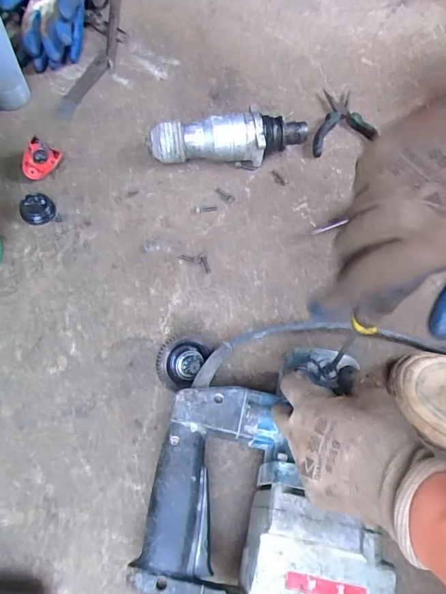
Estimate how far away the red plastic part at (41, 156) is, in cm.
58.4
